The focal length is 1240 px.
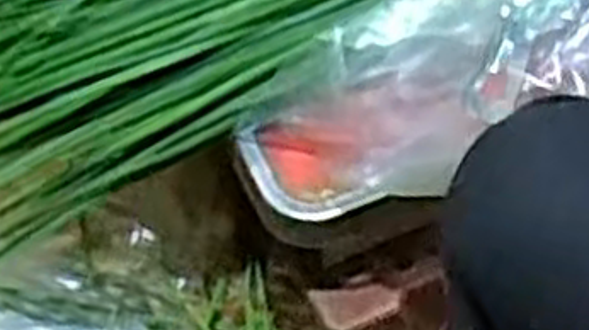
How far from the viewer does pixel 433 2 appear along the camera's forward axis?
638mm

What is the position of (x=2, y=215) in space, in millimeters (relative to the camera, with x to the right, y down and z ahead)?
(-165, 28, 721)

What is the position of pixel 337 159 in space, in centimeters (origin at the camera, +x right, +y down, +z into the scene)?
(2.4, -0.3, 69.0)

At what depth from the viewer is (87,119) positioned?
71.7cm

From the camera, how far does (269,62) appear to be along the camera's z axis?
70.9 centimetres

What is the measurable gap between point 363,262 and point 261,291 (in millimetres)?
114

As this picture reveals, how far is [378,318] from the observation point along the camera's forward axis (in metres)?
0.753

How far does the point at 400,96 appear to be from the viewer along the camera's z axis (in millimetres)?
634

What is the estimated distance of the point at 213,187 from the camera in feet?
2.800

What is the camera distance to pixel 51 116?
720 millimetres

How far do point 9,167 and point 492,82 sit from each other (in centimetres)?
28.8

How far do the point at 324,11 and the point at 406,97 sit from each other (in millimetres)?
103

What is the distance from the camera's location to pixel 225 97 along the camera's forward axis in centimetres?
71.0

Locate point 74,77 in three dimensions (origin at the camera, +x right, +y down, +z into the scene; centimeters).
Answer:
(-12.7, -5.1, 72.1)

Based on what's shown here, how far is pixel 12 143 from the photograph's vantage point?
2.369 feet
